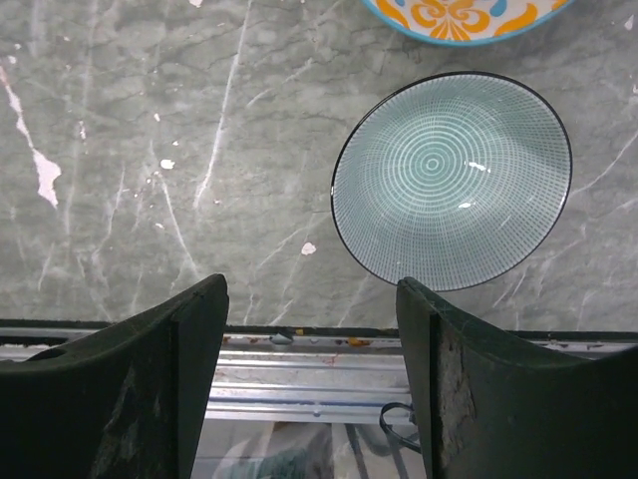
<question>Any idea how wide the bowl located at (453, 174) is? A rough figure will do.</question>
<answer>11 centimetres</answer>
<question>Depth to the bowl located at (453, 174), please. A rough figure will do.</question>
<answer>22 centimetres</answer>
